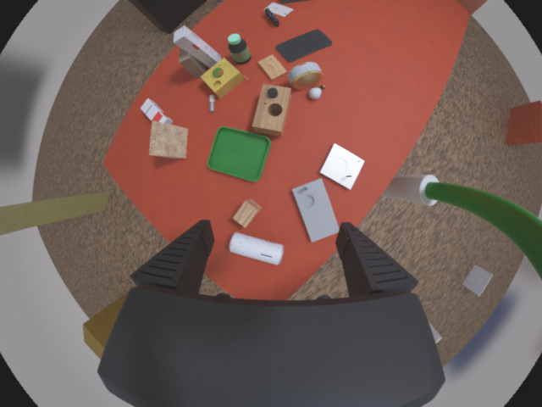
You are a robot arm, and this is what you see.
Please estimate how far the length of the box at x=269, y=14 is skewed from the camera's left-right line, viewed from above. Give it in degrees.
66 deg.
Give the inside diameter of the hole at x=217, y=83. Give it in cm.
2.1 cm.
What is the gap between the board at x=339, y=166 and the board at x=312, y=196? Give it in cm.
1.1 cm.
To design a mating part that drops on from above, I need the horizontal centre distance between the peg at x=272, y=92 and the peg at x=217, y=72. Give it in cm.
17.1 cm.
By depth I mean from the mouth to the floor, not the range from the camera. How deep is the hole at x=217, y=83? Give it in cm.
1.2 cm.
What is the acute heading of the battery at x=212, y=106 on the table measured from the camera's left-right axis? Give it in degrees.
86 deg.
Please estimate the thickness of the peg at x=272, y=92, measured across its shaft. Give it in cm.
2.4 cm.
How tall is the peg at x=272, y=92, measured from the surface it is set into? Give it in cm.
1.2 cm.
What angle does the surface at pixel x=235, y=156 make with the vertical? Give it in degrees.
90 deg.
